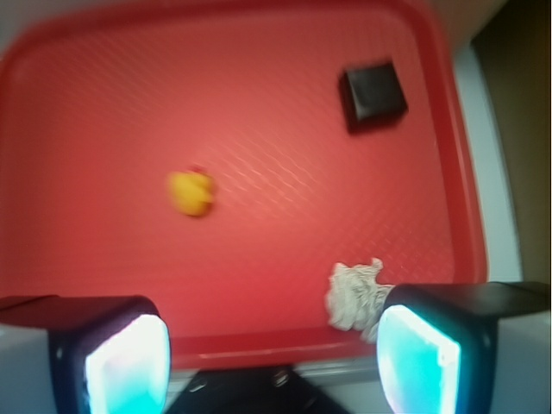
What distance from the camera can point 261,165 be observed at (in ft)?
0.746

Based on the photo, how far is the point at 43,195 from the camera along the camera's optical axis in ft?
0.734

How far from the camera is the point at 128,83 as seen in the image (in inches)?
9.24

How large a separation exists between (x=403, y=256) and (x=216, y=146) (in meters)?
0.171

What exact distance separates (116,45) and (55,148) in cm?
10.4

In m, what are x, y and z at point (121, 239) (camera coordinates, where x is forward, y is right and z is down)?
(0.221, -0.111, 0.022)

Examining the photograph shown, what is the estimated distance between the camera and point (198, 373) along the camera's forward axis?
0.187m

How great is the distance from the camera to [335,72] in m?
0.236

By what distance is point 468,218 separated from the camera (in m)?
0.205

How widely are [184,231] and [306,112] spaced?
5.42 inches

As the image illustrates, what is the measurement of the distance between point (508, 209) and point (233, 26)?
10.99 inches

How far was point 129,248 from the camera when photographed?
0.722 feet

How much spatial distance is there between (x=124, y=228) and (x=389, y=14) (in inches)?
11.44

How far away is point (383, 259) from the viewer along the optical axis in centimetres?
21.7

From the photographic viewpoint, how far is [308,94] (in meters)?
0.234

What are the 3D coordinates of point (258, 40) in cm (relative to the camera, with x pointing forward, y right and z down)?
(23.9, -0.3, -14.7)

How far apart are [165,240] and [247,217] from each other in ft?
0.219

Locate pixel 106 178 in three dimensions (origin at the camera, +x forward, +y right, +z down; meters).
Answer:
(0.226, -0.126, -0.027)
